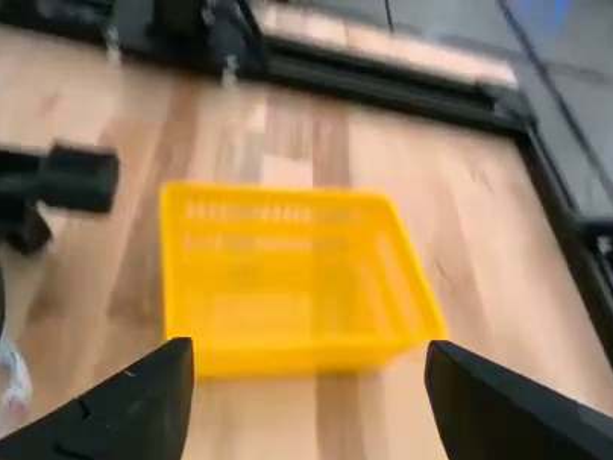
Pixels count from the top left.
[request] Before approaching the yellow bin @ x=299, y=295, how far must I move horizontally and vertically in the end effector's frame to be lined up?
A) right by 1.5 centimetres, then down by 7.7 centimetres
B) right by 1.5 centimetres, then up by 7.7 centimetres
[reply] A
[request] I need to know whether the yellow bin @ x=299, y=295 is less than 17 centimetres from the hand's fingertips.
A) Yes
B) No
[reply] B
